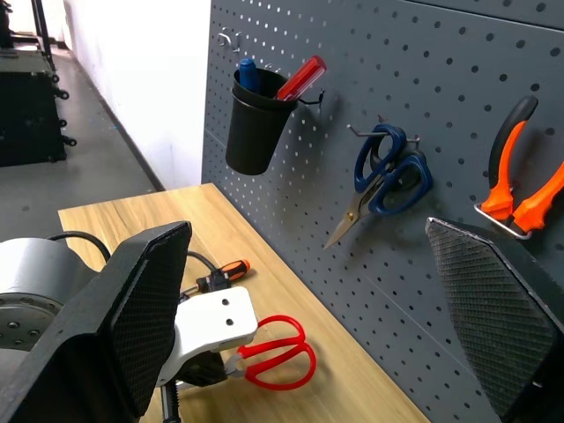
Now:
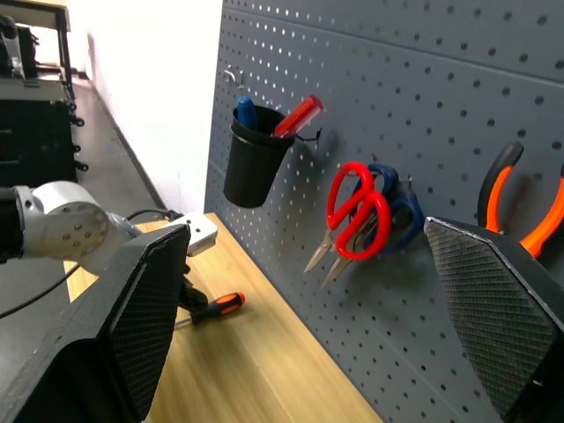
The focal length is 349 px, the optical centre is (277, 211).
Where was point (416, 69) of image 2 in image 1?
[425, 24]
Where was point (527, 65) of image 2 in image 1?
[544, 16]
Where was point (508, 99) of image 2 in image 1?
[523, 52]
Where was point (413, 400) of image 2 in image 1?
[418, 354]
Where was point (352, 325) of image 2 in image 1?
[357, 287]
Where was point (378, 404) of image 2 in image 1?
[383, 360]
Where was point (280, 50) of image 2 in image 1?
[279, 9]
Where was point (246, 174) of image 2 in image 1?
[249, 140]
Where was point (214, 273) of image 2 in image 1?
[217, 242]
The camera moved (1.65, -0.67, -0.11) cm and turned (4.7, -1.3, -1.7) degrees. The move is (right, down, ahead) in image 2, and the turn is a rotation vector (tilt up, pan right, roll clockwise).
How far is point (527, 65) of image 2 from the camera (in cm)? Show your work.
Same point in image 1: (544, 16)
Lens distortion: small
Without the rotation = (544, 16) rotated by (-4.7, 1.3, 1.7) degrees = (551, 57)
Shift in x = 551 − 527 = 24 px
Pixels from centre = 551 − 277 = 274 px
Depth = (focal length × move right − pixels from centre × move ahead) ÷ shift = (349 × 1.65 − 274 × (-0.11)) ÷ 24 = (575.85 − (-30.14)) ÷ 24 = 605.99 ÷ 24 = 25.2 cm
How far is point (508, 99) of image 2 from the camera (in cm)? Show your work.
Same point in image 1: (523, 52)
Lens distortion: small
Without the rotation = (523, 52) rotated by (-4.7, 1.3, 1.7) degrees = (531, 90)
Shift in x = 531 − 508 = 23 px
Pixels from centre = 531 − 277 = 254 px
Depth = (focal length × move right − pixels from centre × move ahead) ÷ shift = (349 × 1.65 − 254 × (-0.11)) ÷ 23 = (575.85 − (-27.94)) ÷ 23 = 603.79 ÷ 23 = 26.3 cm
